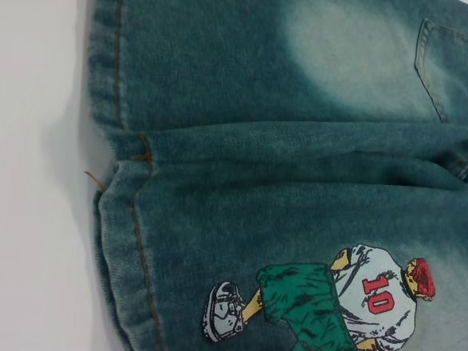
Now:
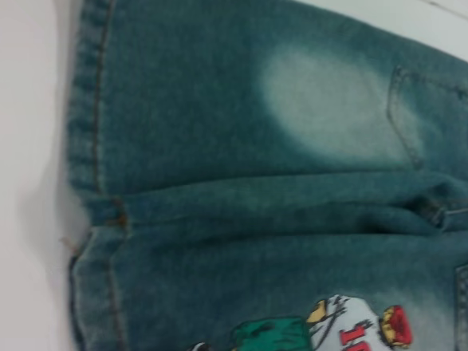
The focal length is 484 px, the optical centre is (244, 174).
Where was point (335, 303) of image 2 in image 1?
[358, 253]
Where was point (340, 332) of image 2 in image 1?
[364, 281]
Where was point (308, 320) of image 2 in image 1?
[332, 267]
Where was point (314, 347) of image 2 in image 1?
[338, 294]
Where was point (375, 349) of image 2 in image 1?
[398, 299]
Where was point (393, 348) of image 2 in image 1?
[416, 299]
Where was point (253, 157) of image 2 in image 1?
[277, 104]
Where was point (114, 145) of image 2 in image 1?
[137, 83]
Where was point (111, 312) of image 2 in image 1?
[136, 247]
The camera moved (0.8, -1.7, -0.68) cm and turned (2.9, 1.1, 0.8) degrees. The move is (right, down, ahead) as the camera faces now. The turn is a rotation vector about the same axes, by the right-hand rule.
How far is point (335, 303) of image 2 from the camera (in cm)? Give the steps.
Match in image 1: (358, 253)
Lens distortion: small
Without the rotation = (358, 253) rotated by (-2.9, -1.1, -0.8) degrees = (351, 276)
Shift in y = 276 − 303 = -27 px
Pixels from centre = 276 − 174 = 102 px
Depth = (focal length × move down − pixels from centre × move ahead) ÷ shift = (484 × (-1.7) − 102 × (-0.68)) ÷ (-27) = (-822.8 − (-69.36)) ÷ (-27) = -753.44 ÷ (-27) = 27.9 cm
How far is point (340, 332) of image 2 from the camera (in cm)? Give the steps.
Match in image 1: (364, 281)
Lens distortion: small
Without the rotation = (364, 281) rotated by (-2.9, -1.1, -0.8) degrees = (357, 305)
Shift in y = 305 − 332 = -27 px
Pixels from centre = 305 − 174 = 131 px
Depth = (focal length × move down − pixels from centre × move ahead) ÷ shift = (484 × (-1.7) − 131 × (-0.68)) ÷ (-27) = (-822.8 − (-89.08)) ÷ (-27) = -733.72 ÷ (-27) = 27.2 cm
